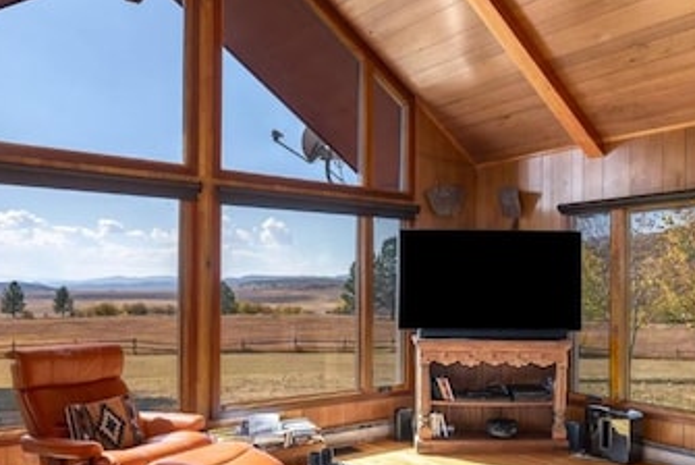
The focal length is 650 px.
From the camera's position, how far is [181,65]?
482 centimetres

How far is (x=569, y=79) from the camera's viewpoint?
4.85 meters

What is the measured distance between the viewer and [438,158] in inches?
239

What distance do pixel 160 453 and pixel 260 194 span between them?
7.35 ft

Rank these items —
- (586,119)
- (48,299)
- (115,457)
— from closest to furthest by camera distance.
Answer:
1. (115,457)
2. (48,299)
3. (586,119)

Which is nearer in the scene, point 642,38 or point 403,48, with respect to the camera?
point 642,38

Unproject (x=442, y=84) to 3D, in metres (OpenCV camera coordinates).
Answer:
(0.82, -1.25, 5.60)

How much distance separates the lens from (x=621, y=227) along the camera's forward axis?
516cm

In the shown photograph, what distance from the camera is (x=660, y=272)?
16.2 ft

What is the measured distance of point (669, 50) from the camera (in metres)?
4.25

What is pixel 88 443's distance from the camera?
3.16 metres

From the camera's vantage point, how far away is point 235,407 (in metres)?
4.80

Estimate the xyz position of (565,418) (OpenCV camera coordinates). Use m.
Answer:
(1.77, 1.51, 5.14)

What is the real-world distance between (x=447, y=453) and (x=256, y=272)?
6.71ft

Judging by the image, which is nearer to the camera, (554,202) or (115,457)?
(115,457)

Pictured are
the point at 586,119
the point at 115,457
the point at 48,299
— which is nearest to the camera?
the point at 115,457

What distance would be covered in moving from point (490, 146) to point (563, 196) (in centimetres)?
84

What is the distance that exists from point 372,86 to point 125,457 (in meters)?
3.76

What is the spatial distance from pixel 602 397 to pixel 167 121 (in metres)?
4.00

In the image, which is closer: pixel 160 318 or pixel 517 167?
pixel 160 318

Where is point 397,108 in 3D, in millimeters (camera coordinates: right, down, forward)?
(454, -1111, 5963)

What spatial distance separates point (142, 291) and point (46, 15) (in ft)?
6.32

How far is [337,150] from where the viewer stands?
560 cm
